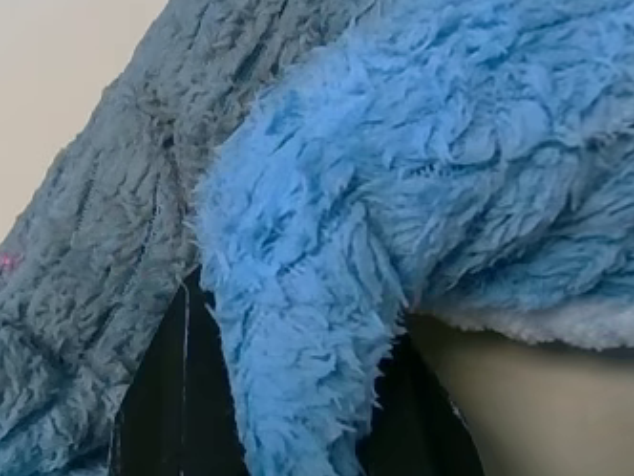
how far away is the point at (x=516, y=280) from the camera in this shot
11.3 centimeters
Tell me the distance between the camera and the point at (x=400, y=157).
9.1 centimeters
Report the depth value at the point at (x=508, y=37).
9.7 centimeters
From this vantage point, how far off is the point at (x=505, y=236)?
10.0 centimeters
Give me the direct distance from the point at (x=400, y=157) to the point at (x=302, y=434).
3.4 centimeters
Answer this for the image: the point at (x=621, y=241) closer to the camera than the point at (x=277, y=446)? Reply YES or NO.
NO
